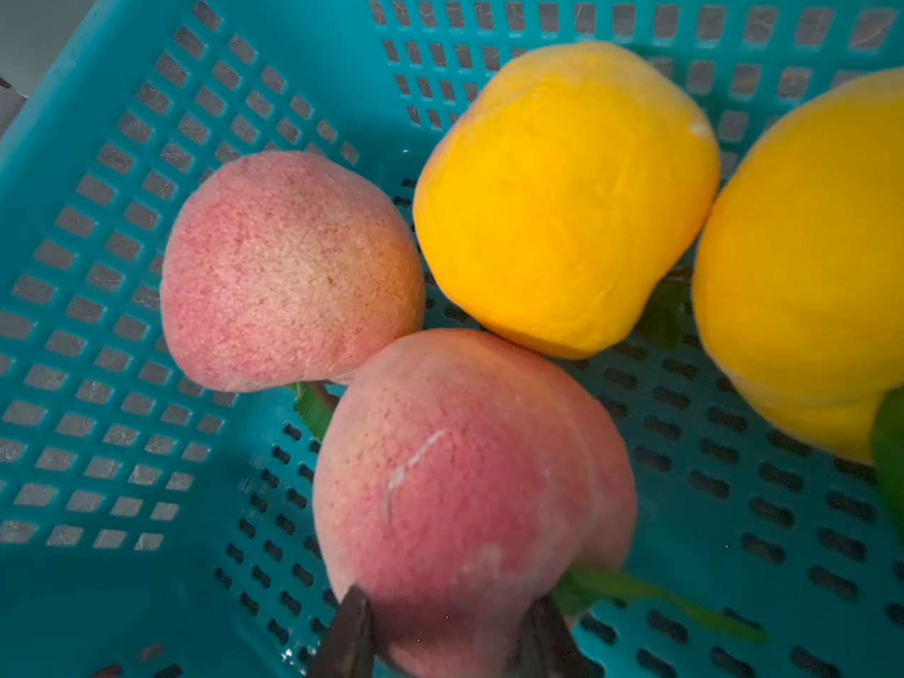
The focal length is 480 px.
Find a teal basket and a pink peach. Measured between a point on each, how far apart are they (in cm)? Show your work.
Teal basket: at (75, 87), depth ~ 13.4 cm
Pink peach: at (464, 490), depth ~ 8.6 cm
Difference in the image plane ~ 13.9 cm
Depth difference = 13.4 - 8.6 = 4.8 cm
Straight-line distance = sqrt(difference in the image plane**2 + depth difference**2) = sqrt(13.9**2 + 4.8**2) = 14.7 cm
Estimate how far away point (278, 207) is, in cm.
12.3
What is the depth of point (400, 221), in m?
0.142
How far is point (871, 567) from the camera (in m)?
0.114
